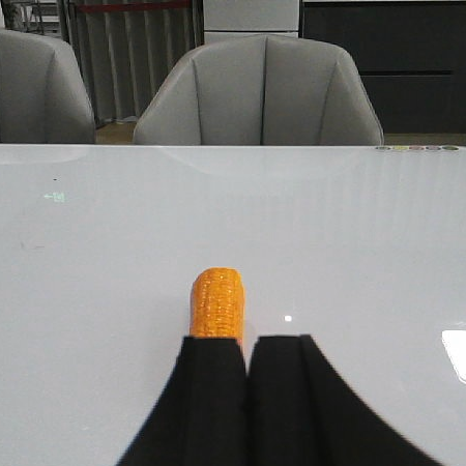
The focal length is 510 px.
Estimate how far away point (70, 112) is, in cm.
108.1
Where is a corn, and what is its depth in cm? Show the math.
Location: (216, 303)
Opposite edges: (190, 304), (244, 306)
Span in the image = sqrt((244 - 190)**2 + (306 - 304)**2) = 54 px
Physical span ~ 4.1 cm
Distance from the camera = focal length * physical span / span in the image = 510 * 4.1 / 54 = 38.7 cm
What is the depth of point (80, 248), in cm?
55.2
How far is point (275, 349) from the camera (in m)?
0.11
